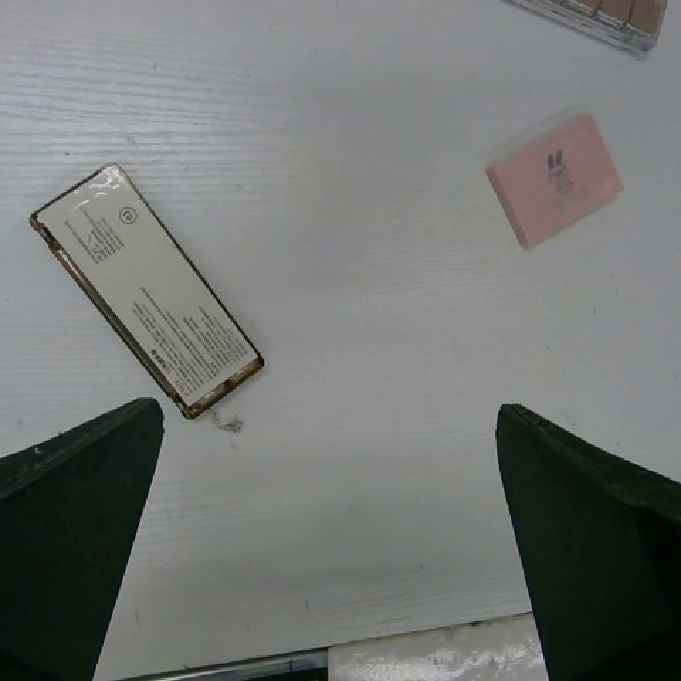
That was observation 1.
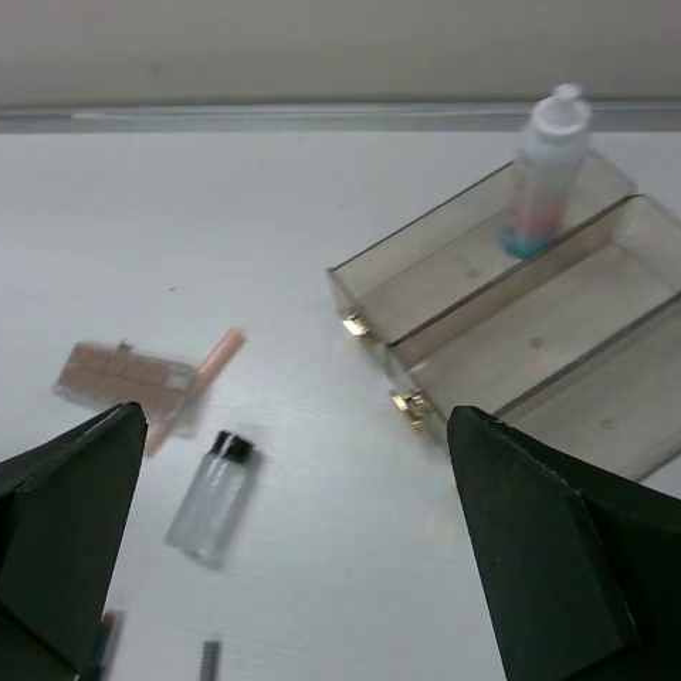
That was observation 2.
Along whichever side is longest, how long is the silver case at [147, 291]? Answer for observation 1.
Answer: Maybe 12.9 cm.
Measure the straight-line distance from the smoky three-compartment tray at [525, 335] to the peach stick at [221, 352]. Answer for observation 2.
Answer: About 24.8 cm, straight-line.
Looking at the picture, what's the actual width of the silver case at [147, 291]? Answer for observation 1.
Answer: Probably around 5.1 cm.
